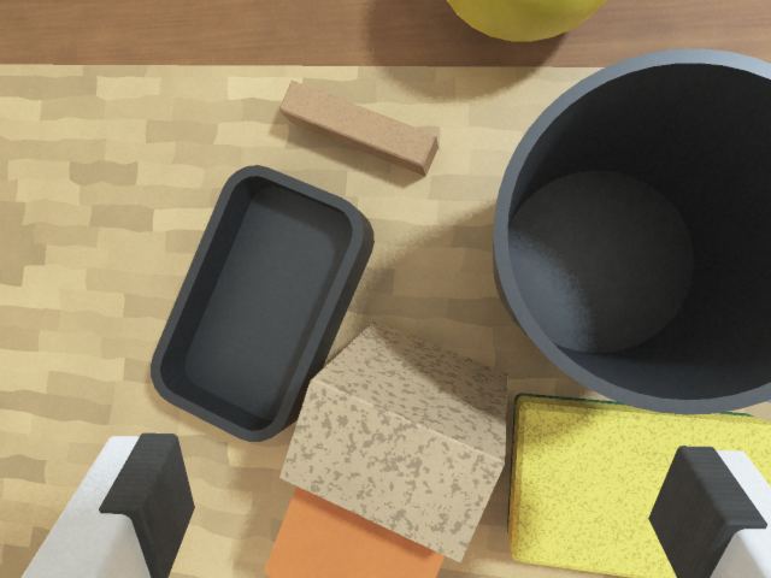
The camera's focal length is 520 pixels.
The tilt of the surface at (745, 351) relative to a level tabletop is 88°.
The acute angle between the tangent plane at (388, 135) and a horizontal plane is 0°.
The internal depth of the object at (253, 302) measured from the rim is 19 mm.
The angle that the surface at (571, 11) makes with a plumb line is 7°.
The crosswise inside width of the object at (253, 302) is 54 mm.
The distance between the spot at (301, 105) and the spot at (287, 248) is 60 mm.
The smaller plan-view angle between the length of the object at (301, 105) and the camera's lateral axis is 24°.
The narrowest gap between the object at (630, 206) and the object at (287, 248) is 49 mm.
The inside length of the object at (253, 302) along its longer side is 95 mm.
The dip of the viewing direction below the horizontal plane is 81°.
